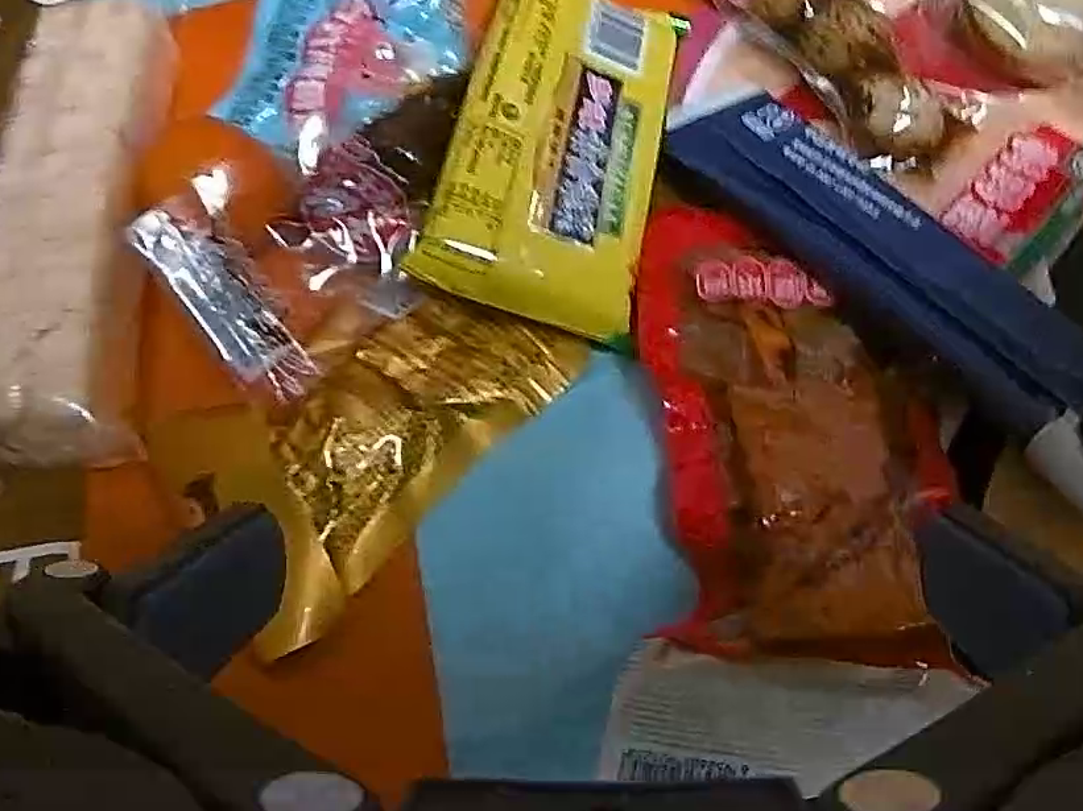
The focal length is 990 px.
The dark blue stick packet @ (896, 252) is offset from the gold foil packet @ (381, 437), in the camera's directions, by 12 cm right, 4 cm up and 3 cm forward.
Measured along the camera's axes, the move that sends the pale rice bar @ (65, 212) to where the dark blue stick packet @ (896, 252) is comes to 19 cm right, 1 cm down and 4 cm forward.
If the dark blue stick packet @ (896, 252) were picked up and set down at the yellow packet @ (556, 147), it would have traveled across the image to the left.
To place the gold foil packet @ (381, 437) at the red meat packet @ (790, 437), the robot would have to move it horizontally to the right in the image.
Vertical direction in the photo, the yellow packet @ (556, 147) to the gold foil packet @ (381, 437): down.
